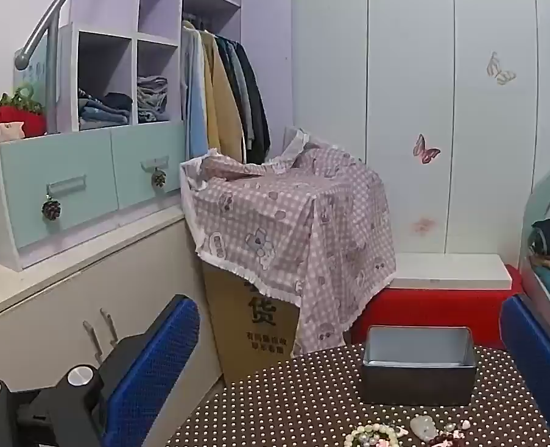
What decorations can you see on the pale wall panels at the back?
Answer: The panels are decorated with butterflies.
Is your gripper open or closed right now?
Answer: It's open.
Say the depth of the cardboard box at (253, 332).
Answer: about 129.8 centimetres
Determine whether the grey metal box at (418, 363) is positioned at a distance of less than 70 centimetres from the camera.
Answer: yes
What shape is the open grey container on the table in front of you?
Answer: It is rectangular.
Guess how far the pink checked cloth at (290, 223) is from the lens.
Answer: about 106.7 centimetres
